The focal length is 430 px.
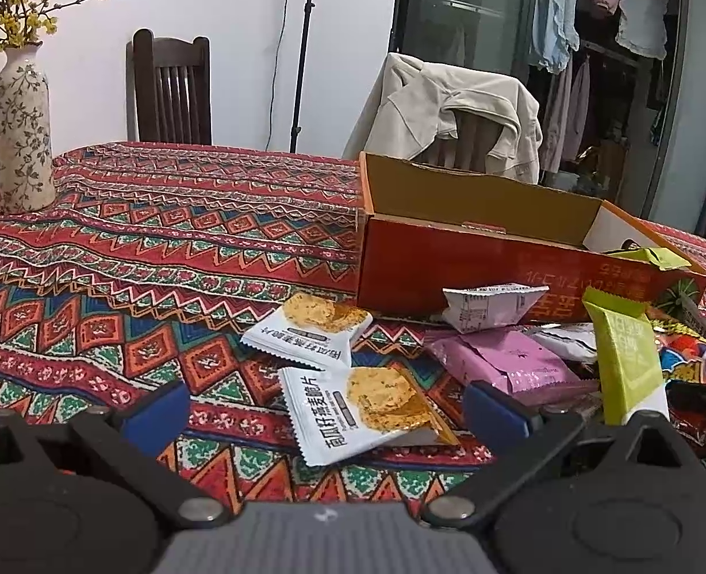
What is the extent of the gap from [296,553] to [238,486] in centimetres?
13.2

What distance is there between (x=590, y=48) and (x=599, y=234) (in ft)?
10.163

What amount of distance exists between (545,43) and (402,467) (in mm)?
2745

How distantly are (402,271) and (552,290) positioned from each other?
115 millimetres

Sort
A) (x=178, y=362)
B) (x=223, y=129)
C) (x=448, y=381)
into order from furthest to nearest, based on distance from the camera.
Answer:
(x=223, y=129) → (x=448, y=381) → (x=178, y=362)

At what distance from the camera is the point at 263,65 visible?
1509 millimetres

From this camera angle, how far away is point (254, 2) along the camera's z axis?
129.8cm

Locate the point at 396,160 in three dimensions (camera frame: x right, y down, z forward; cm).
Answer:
(5.0, -14.2, 46.8)

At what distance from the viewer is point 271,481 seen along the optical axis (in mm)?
171

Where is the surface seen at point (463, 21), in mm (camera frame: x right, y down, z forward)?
(568, -1305, 1789)

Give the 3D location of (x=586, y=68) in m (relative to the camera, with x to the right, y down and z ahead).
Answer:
(1.834, -1.665, 2.661)

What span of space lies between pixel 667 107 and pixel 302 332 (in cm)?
266.2

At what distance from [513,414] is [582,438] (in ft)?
0.074

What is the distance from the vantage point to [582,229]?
1.657ft

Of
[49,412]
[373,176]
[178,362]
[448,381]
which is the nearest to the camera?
[49,412]

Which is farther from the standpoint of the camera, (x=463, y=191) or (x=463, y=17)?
(x=463, y=17)

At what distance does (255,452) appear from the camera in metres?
0.183

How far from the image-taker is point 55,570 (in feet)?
0.118

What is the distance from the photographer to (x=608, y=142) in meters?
3.352

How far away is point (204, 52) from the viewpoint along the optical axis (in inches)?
39.95

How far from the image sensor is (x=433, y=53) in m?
1.858

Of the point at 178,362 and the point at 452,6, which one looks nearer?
the point at 178,362

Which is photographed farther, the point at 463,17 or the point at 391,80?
the point at 463,17
